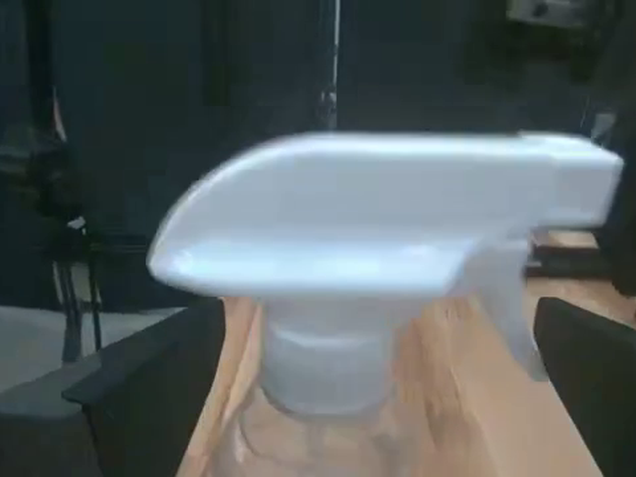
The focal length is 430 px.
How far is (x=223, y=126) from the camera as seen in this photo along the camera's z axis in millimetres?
573

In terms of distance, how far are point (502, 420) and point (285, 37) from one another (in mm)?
482

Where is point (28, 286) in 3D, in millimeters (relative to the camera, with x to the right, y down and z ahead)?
(-1134, 190, 1730)

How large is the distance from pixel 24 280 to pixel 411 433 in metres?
1.83

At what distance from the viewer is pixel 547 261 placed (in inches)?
24.39

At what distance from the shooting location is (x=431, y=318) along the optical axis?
515 millimetres

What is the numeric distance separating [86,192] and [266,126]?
0.946 feet

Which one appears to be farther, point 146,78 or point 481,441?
point 146,78

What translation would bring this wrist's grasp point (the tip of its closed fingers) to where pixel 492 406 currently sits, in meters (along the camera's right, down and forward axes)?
(0.145, 0.135, 0.277)

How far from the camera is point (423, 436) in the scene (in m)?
0.35

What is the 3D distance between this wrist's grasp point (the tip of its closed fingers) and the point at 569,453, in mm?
336

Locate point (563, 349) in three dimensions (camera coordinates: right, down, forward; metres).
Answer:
(0.054, 0.024, 0.092)

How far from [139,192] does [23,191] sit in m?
0.16

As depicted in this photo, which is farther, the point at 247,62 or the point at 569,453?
the point at 247,62

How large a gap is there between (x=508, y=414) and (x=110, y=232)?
0.58 m

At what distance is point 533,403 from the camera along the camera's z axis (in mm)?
388

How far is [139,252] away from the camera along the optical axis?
2.122 feet

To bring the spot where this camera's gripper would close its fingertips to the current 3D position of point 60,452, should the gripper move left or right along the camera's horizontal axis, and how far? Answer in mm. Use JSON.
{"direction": "left", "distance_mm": 48}

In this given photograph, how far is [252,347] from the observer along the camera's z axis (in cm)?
46.3

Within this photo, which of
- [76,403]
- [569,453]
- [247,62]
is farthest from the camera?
[247,62]

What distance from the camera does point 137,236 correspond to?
0.66 metres

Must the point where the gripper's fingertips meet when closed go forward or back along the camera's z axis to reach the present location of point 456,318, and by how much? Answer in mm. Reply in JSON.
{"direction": "forward", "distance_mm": 406}

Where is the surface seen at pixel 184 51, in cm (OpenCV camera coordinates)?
(-16.5, -23.3, 54.1)

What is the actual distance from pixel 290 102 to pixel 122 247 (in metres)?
0.33

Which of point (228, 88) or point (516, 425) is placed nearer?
point (516, 425)

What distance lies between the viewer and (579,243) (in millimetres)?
692

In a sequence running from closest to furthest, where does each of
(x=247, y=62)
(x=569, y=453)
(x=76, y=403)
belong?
(x=76, y=403)
(x=569, y=453)
(x=247, y=62)
